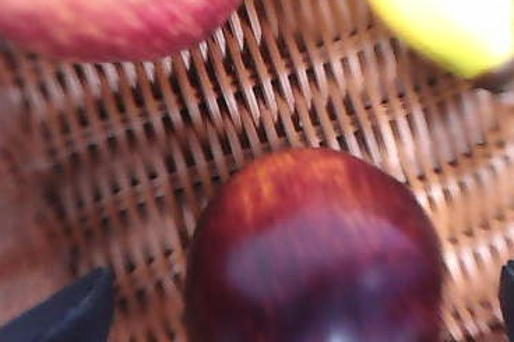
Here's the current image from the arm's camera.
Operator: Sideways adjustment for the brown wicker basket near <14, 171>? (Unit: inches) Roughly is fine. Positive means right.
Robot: -3
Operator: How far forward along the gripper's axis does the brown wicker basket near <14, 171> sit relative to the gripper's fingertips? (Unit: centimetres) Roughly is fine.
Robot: 5
